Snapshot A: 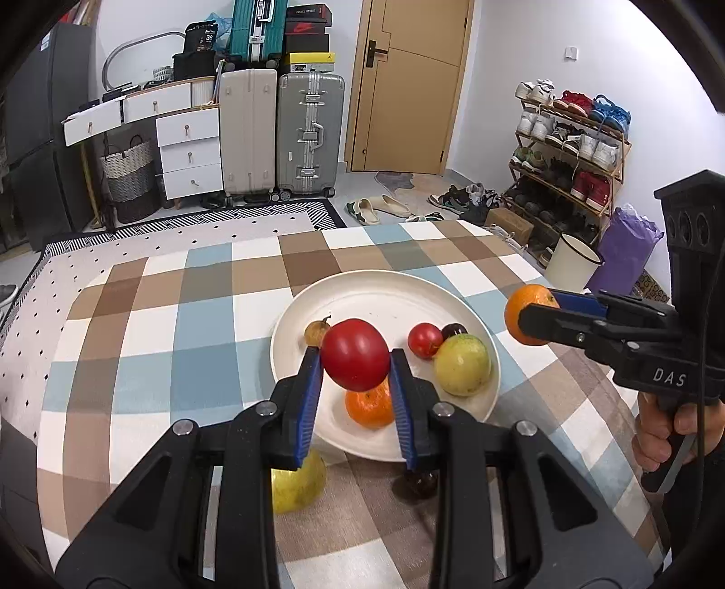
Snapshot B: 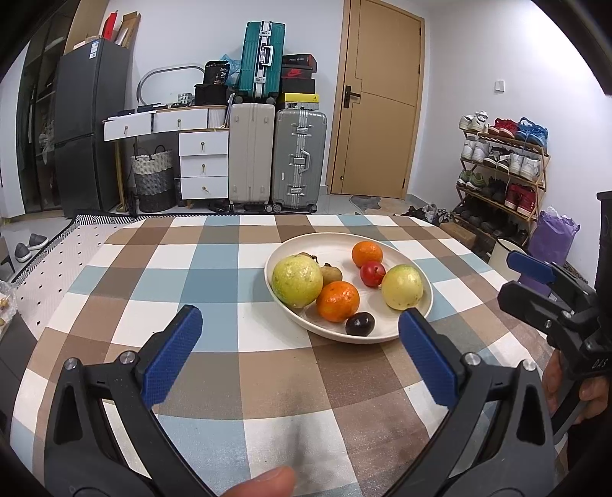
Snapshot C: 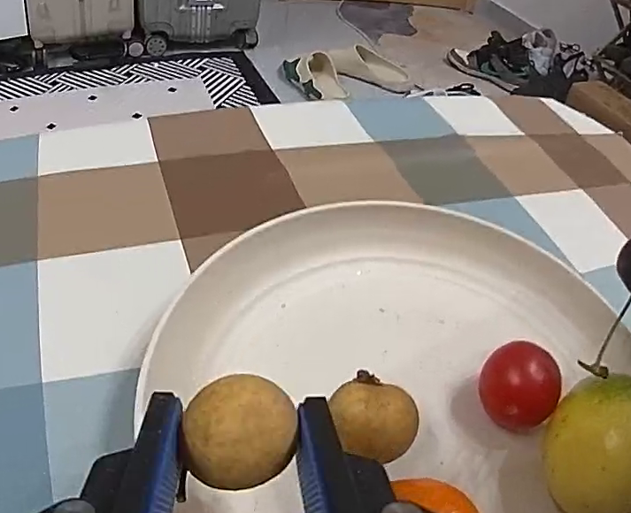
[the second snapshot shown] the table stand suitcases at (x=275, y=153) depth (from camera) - 1503 millimeters.
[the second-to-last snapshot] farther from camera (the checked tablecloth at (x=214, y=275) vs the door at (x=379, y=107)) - The door.
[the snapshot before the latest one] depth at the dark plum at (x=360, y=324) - 193 millimeters.
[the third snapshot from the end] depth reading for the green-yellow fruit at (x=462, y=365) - 193 millimeters.
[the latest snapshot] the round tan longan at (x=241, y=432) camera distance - 103 millimeters.
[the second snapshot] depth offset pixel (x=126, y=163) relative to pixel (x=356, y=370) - 1283 millimeters.
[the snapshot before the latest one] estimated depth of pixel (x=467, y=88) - 1307 millimeters.
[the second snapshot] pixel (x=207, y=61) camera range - 1408 millimeters.
